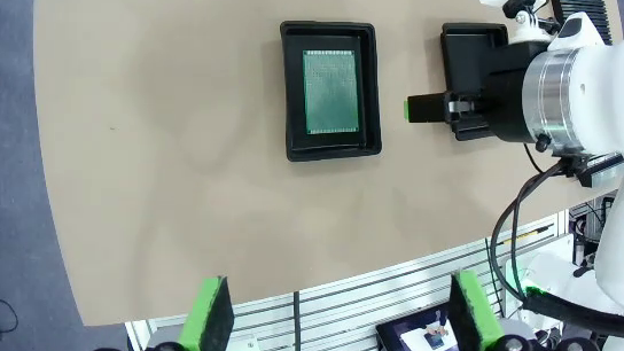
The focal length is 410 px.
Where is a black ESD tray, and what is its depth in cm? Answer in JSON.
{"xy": [302, 36], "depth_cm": 56.9}
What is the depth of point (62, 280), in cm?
120.3
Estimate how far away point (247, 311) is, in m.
0.705
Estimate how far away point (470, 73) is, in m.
0.669
